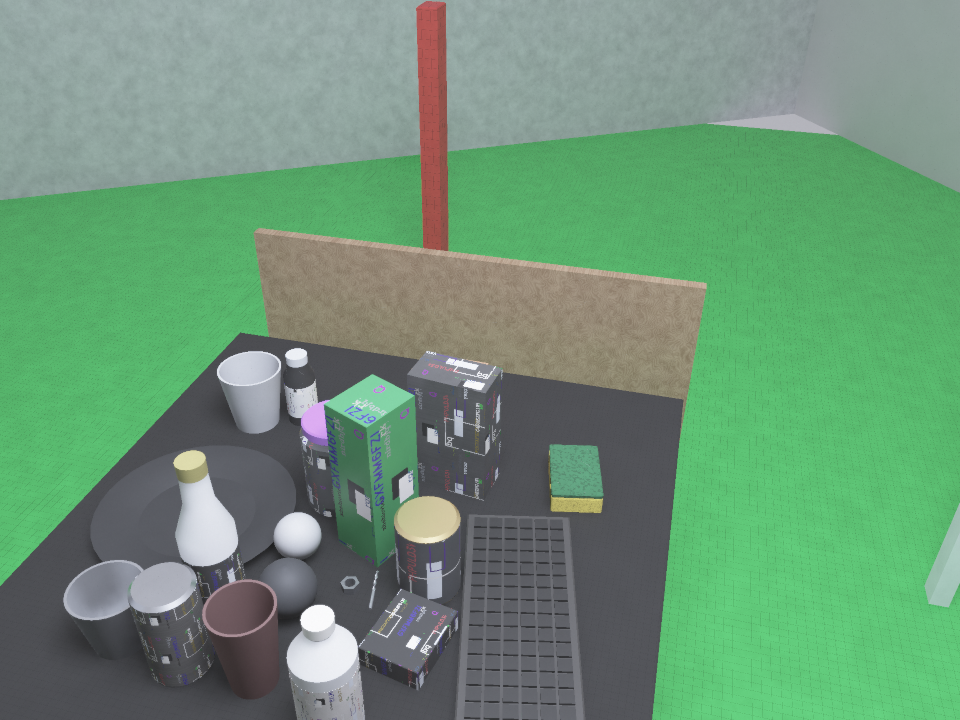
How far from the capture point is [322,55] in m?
4.181

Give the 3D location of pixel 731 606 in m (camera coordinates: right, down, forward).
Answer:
(0.601, 0.589, 2.042)

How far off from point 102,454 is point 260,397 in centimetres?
152.6

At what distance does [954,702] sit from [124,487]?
1737 millimetres

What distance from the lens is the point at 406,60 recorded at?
4328 millimetres

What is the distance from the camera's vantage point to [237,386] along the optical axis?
118.4 cm

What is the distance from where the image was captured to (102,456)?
8.147 ft

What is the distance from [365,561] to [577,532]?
268mm

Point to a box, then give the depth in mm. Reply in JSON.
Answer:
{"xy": [457, 423], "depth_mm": 1077}

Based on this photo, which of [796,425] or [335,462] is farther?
[796,425]

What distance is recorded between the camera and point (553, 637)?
3.053 feet

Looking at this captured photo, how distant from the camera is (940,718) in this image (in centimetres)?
179.7

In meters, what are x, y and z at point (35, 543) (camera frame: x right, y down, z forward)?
(-1.140, 0.471, 2.192)

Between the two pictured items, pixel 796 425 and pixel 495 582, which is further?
pixel 796 425

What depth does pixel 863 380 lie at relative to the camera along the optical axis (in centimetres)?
284.7

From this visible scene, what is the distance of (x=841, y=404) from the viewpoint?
2733mm

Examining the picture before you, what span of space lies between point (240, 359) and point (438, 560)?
492mm

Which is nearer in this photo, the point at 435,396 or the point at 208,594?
the point at 208,594
